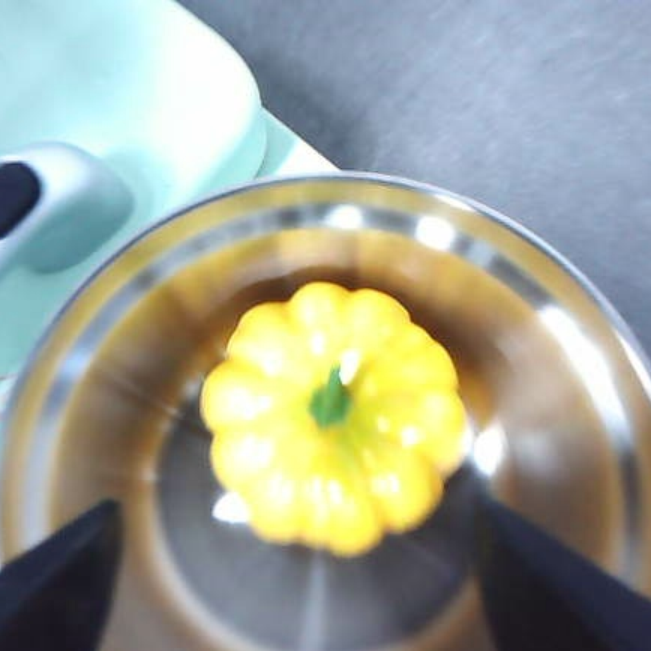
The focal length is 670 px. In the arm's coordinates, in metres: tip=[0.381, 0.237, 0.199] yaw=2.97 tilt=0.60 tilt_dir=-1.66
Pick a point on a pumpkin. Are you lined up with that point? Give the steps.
Pumpkin: pixel (336, 414)
Spot straight below the gripper: (307, 518)
Error right in the picture ≈ 0.008 m
Error up in the picture ≈ 0.028 m
Picture right, in the arm's axes = (cos(yaw), sin(yaw)) = (cos(2.97), sin(2.97)) = (-0.985, 0.171)
Picture up, in the arm's axes = (-sin(yaw), cos(yaw)) = (-0.171, -0.985)
Move = error right · picture right + error up · picture up = 0.008 · (-0.985, 0.171) + 0.028 · (-0.171, -0.985) = (-0.013, -0.026) m
Target = tip + move = (0.381, 0.237) + (-0.013, -0.026) = (0.368, 0.211) m
Length of the move = √((-0.013)² + (-0.026)²) = 0.029 m
Lined up (within 0.02 m)? 0.029 ≥ 0.02, so no
